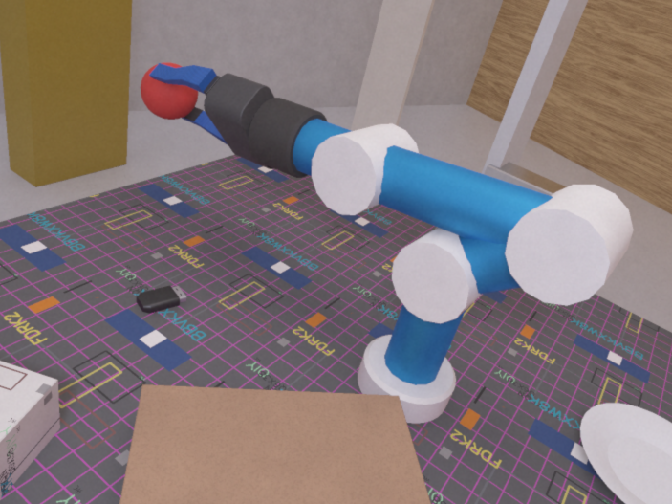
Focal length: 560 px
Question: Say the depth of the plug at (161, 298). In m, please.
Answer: 0.610 m

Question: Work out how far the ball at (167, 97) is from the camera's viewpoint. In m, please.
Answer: 0.643 m

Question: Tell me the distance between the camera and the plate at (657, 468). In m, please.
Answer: 0.573 m

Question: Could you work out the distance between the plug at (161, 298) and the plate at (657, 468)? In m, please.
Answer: 0.548 m

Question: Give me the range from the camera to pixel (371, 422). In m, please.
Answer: 0.490 m

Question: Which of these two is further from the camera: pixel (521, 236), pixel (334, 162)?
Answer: pixel (334, 162)

